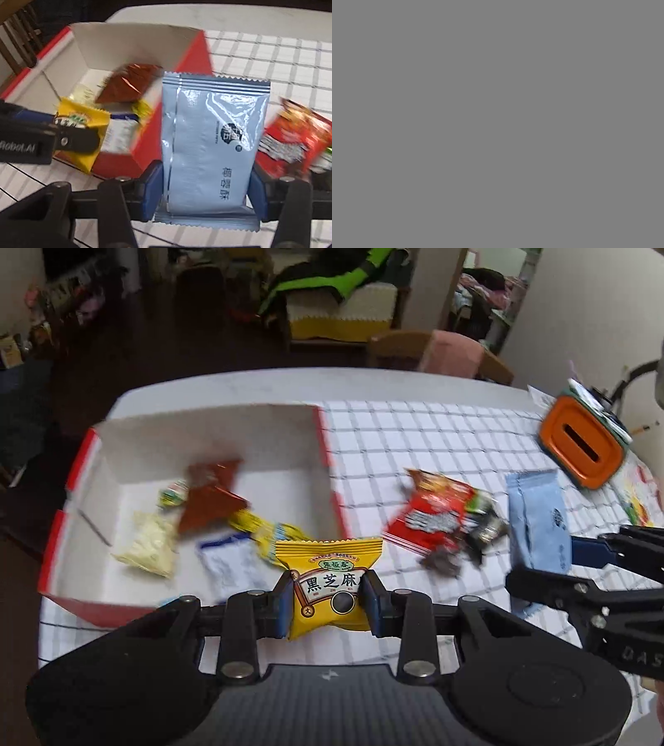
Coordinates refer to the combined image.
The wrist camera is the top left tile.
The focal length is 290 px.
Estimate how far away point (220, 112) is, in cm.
13.6
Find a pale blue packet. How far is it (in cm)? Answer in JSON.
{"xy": [216, 142], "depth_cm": 13.4}
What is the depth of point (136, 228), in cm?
31.8
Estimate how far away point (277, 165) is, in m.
0.327
